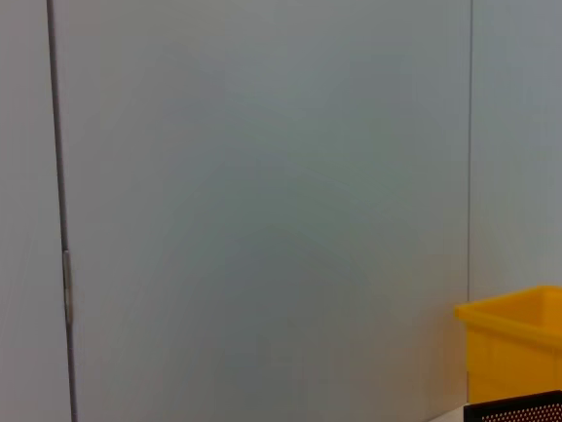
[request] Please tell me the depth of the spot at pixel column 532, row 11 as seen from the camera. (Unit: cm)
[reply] It's about 65 cm away.
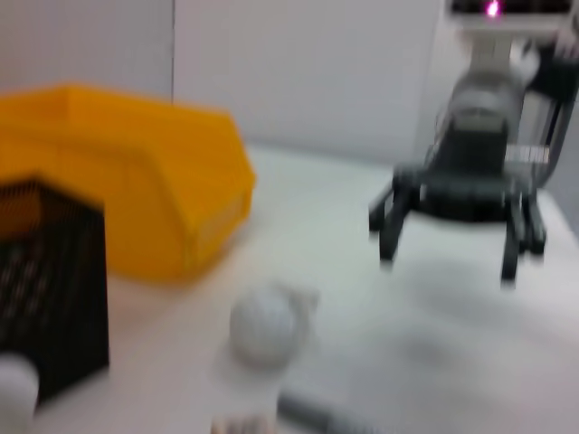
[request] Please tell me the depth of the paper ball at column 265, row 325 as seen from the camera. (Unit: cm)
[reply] It's about 35 cm away.
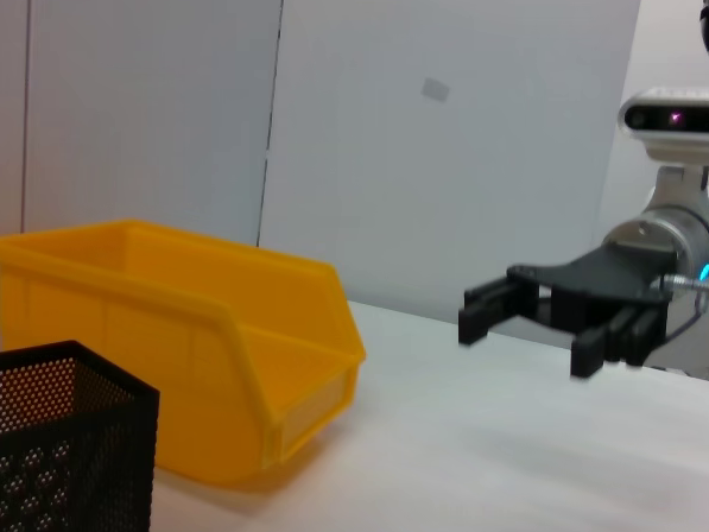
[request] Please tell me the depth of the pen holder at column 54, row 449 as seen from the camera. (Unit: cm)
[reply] It's about 27 cm away.
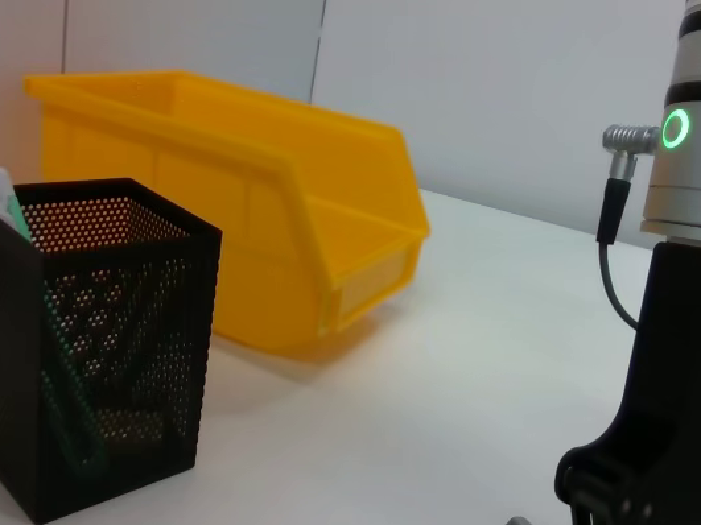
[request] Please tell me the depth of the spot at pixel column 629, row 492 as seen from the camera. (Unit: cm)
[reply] It's about 25 cm away.
